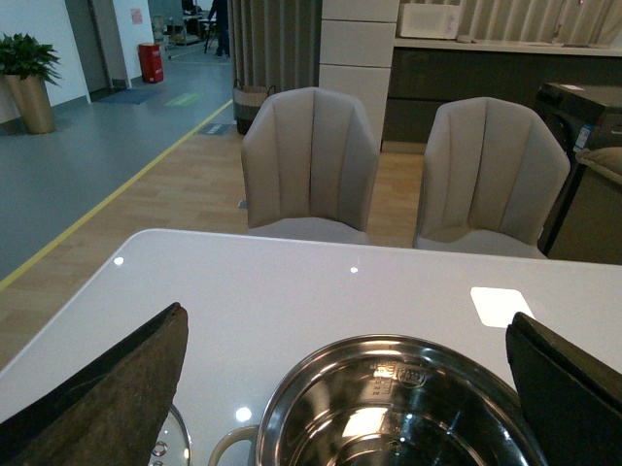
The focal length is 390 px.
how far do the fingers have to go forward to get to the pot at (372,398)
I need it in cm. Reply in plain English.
The pot at (372,398) lies ahead of the gripper tips, along the gripper axis, by 18.5 cm.
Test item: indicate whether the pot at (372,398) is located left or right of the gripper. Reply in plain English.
The pot at (372,398) is positioned to the gripper's right.
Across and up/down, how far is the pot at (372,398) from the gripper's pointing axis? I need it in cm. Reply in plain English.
Aligning the claw with the pot at (372,398) in the gripper's own frame takes 5.6 cm right and 27.3 cm down.
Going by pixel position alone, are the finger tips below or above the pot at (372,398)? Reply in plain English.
In the picture, the finger tips are above the pot at (372,398).
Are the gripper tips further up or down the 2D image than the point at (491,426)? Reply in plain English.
The gripper tips are further up in the 2D image.
